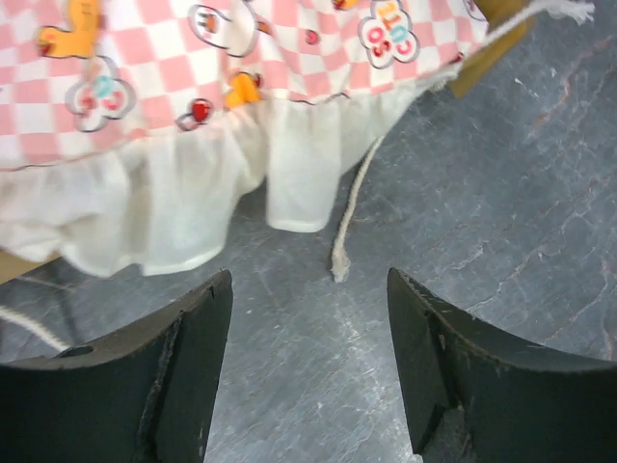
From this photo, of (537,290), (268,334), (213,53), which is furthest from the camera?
(537,290)

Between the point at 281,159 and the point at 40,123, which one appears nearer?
the point at 40,123

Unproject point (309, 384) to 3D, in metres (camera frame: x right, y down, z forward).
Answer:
(-0.004, 0.126, 0.313)

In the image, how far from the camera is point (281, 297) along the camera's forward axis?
1.056 feet

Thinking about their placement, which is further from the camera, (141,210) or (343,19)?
(343,19)

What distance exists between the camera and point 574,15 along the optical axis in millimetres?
290

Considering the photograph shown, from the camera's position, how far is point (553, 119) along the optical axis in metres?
0.40

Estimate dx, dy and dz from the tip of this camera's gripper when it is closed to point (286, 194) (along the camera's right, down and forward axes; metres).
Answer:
(-0.015, -0.044, 0.091)

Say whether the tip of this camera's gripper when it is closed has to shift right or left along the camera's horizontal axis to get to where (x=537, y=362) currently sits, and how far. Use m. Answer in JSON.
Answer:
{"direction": "right", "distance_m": 0.040}

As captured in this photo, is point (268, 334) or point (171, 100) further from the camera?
point (268, 334)

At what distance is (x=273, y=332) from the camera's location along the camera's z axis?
315mm

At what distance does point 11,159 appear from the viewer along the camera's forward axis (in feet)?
0.59

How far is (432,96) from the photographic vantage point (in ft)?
1.25

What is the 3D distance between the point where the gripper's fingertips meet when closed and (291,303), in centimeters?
17.9

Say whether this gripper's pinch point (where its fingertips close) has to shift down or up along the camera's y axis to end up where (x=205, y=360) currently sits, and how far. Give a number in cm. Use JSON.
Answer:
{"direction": "down", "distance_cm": 1.9}

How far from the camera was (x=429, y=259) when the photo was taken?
1.144ft

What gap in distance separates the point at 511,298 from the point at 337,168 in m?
0.23

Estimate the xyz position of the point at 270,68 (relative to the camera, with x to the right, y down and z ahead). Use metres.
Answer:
(-0.026, -0.096, 0.221)

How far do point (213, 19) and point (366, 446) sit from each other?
0.33 m

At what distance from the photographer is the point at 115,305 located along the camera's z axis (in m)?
0.30

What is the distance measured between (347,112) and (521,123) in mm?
252

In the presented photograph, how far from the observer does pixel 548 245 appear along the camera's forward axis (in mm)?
372

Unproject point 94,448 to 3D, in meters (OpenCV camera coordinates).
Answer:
(-0.036, 0.035, 0.061)

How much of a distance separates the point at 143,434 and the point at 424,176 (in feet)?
1.10

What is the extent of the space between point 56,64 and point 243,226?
0.575ft

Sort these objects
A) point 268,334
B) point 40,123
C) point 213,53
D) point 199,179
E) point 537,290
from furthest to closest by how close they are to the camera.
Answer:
point 537,290 > point 268,334 > point 199,179 > point 213,53 > point 40,123
